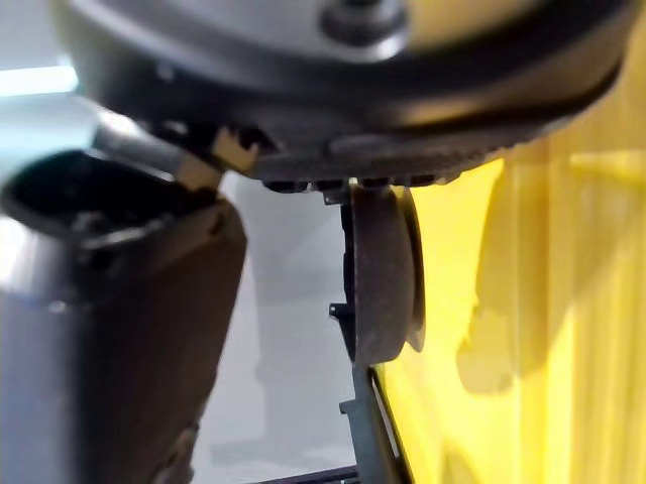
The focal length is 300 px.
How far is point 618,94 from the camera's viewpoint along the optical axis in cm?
7.5

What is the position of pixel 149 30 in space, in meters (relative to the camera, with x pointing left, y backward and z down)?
(0.024, -0.041, -0.029)

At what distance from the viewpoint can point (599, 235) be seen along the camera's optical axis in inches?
3.37

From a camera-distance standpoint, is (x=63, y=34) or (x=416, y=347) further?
(x=416, y=347)

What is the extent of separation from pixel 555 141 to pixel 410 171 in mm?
56

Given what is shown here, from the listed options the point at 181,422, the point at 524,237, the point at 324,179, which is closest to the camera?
the point at 181,422

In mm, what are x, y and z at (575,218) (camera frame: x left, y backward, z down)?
(-74, -92, -9)

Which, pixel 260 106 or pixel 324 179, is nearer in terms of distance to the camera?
pixel 260 106

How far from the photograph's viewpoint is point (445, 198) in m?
0.165

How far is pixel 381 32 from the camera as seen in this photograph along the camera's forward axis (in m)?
0.044

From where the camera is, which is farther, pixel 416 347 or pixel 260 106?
pixel 416 347

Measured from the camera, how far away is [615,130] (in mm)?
78

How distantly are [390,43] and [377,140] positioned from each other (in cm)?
1.5

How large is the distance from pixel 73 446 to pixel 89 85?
0.194ft

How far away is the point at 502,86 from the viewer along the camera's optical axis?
1.82 inches

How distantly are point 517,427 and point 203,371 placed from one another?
0.434ft

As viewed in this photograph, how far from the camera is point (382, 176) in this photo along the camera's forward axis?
82 mm

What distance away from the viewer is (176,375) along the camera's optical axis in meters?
0.062

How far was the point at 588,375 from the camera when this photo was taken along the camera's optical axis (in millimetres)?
94

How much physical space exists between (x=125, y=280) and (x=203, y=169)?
23mm

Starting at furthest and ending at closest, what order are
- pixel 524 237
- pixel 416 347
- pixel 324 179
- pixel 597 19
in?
pixel 416 347 > pixel 524 237 > pixel 324 179 > pixel 597 19

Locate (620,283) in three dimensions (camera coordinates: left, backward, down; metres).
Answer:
(-0.078, -0.082, 0.010)
